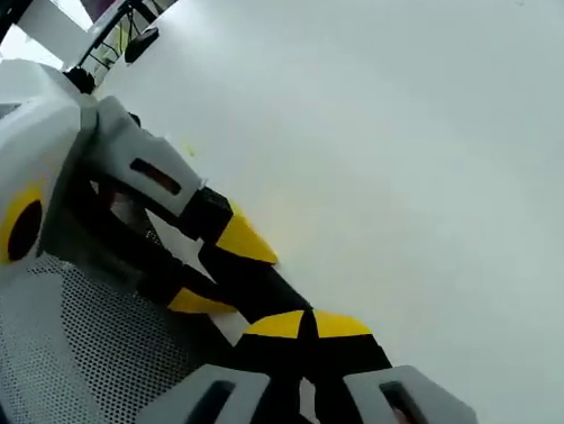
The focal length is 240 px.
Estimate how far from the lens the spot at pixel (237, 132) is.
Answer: Looks like 19.2 centimetres.
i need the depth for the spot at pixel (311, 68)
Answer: 18.2 centimetres.
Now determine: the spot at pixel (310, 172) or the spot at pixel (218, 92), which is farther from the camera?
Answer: That would be the spot at pixel (218, 92).
